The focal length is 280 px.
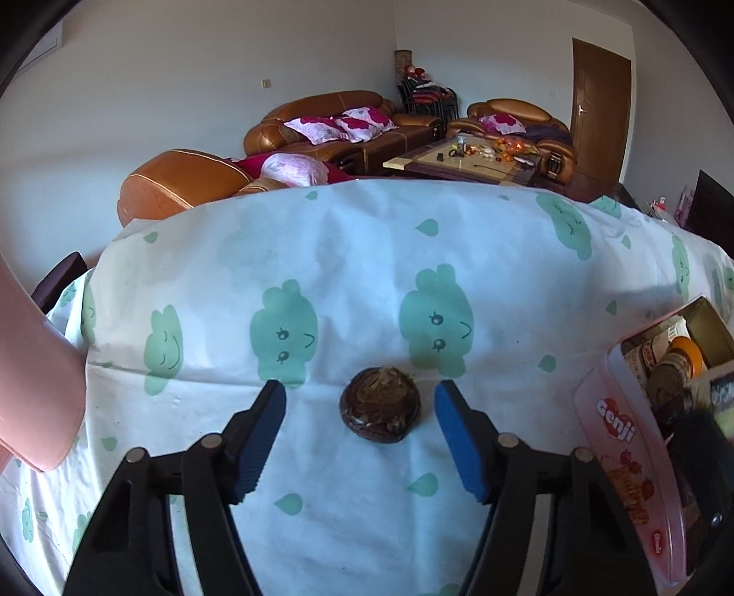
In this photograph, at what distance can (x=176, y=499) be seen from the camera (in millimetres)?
102

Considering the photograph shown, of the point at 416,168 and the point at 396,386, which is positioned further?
the point at 416,168

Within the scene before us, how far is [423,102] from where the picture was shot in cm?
283.7

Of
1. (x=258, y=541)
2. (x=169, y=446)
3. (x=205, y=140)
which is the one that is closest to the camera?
(x=258, y=541)

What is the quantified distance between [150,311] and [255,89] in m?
2.675

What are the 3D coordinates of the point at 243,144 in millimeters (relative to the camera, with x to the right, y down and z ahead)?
(-1013, -1481, 1983)

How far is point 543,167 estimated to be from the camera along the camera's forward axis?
7.310ft

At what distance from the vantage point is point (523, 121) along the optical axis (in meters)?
2.403

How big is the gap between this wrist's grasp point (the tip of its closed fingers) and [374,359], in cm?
2.9

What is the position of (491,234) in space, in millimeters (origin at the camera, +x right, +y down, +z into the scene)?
(83, -50, 157)

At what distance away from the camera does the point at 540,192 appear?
6.82 inches

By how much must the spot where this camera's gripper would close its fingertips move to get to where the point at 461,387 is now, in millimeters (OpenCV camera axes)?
(55, 5, 10)

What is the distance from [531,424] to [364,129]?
2.595 meters

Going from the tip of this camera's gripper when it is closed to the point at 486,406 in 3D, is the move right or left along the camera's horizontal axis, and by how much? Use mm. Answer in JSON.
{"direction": "right", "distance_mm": 67}

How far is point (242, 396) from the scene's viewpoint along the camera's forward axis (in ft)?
0.485

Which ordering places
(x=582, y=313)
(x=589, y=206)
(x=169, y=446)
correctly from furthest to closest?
(x=589, y=206)
(x=582, y=313)
(x=169, y=446)

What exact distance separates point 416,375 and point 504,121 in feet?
11.679

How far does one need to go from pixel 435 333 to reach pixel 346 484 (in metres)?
0.096

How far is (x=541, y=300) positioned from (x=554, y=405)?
0.228 ft

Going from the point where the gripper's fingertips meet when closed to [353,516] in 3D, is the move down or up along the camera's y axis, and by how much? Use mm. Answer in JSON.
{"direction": "down", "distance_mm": 56}

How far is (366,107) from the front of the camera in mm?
2397

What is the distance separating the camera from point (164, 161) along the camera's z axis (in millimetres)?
803

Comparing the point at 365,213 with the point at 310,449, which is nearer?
the point at 310,449

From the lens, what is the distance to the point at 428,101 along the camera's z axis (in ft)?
9.195

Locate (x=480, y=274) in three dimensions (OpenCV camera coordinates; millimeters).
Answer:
(74, -24, 158)

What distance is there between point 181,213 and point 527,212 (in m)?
0.265
